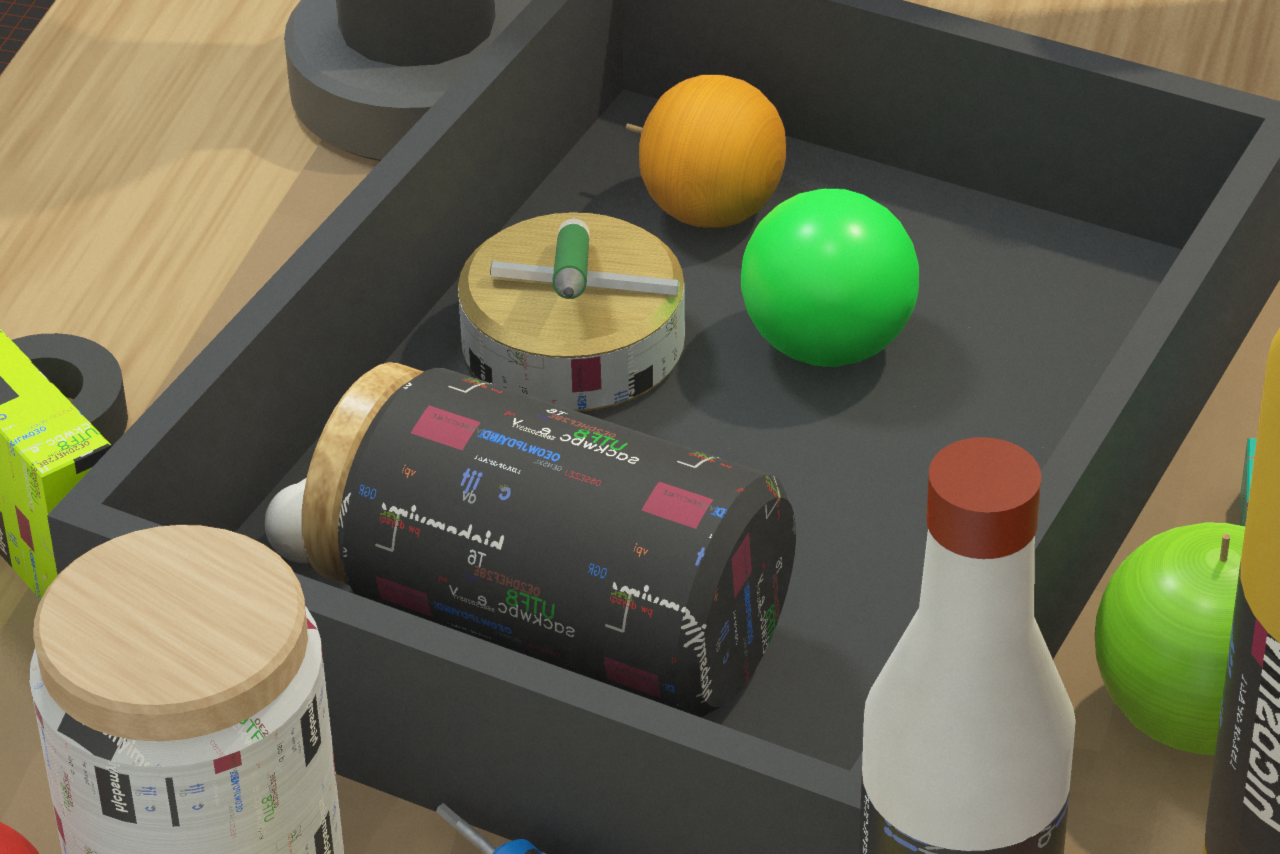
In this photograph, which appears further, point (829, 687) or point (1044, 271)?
point (1044, 271)

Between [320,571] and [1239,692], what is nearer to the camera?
[1239,692]

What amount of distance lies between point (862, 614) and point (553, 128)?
28.6 centimetres

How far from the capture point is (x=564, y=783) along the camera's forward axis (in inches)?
43.71

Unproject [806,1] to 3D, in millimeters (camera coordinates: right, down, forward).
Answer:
(66, -169, 1380)

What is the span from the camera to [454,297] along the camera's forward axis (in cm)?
135.2

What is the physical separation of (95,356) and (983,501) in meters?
0.488

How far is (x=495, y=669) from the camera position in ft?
3.597

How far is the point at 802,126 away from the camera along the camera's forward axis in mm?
1420

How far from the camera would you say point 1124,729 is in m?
1.175

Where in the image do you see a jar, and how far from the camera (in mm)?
(184, 700), 997 mm

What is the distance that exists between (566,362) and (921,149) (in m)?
0.205

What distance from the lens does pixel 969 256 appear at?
1.365 m

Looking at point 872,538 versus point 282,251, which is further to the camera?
point 282,251

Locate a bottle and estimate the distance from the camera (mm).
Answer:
(971,680), 954 mm

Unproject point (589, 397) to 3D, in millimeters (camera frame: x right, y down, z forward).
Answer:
(-19, -11, 1289)

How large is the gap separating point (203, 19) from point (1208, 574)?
1.895 ft

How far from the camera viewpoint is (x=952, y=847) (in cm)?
98.2

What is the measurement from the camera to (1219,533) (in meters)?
1.144
